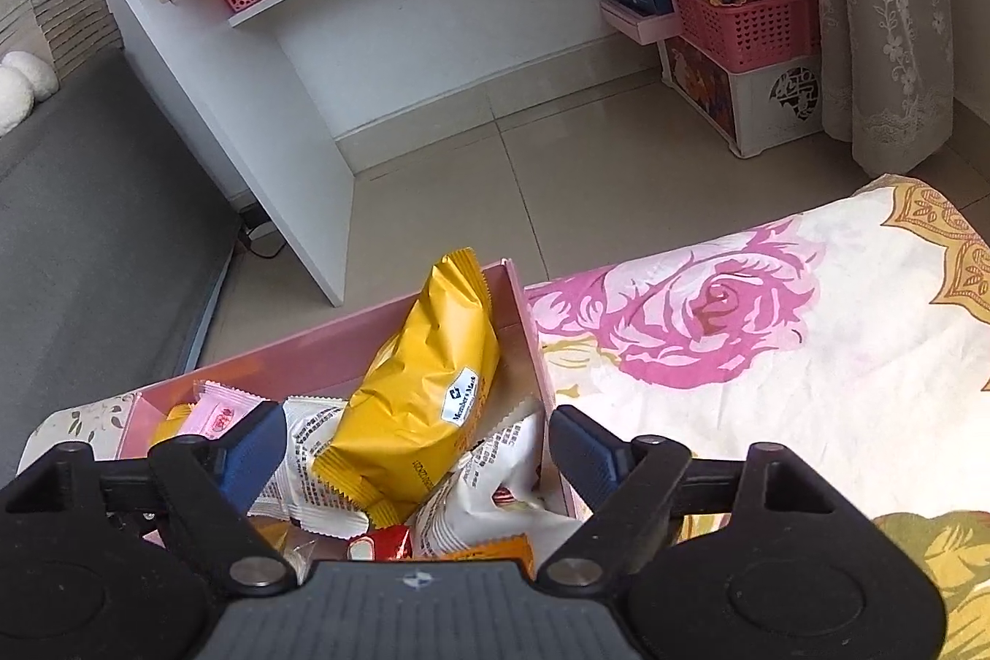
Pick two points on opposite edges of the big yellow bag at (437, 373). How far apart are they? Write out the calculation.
Real size ≈ 10.4 cm
Endpoints: (358, 506), (488, 290)
Size in pixels = √((488 − 358)² + (506 − 290)²) = 252 px
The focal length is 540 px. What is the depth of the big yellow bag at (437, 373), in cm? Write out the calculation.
Distance from the camera = focal length × real size / size in pixels = 540 × 10.4 / 252 = 22.3 cm
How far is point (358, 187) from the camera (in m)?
1.134
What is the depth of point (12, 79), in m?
0.579
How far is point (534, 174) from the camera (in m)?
0.923
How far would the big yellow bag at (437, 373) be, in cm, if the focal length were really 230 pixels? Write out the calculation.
Distance from the camera = focal length × real size / size in pixels = 230 × 10.4 / 252 = 9.5 cm
